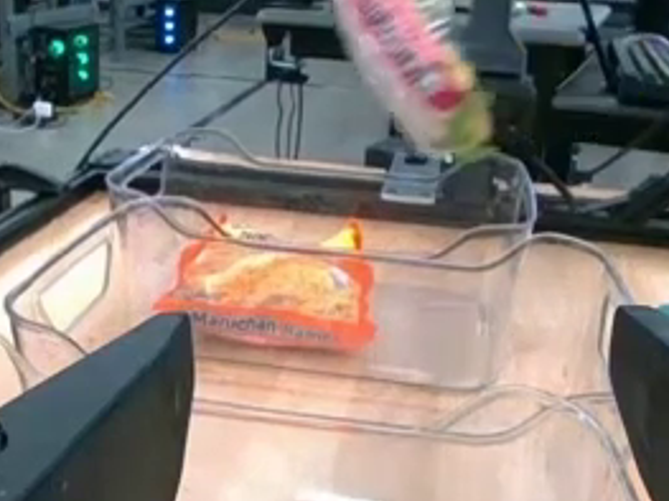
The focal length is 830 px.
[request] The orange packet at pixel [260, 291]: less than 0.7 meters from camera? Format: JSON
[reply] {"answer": true}
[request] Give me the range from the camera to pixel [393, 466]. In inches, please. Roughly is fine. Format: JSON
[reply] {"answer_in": 17}
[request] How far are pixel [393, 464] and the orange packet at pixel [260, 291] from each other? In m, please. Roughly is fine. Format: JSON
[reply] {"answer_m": 0.14}
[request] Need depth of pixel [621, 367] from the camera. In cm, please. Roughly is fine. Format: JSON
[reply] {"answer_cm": 11}
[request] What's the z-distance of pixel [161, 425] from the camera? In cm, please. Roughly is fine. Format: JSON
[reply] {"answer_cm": 9}
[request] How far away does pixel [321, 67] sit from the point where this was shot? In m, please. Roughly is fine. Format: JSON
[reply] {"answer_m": 1.24}
